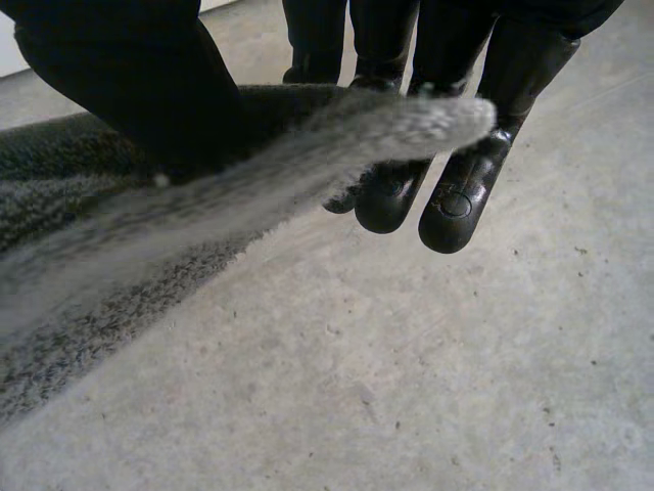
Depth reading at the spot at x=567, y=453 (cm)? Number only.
67.3

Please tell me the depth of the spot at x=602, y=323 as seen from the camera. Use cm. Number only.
74.4

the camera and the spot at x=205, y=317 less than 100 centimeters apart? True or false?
true

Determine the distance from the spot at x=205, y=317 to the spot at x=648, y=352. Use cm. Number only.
80.7

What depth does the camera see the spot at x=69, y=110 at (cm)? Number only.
81.6

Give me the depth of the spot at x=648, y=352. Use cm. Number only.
73.2

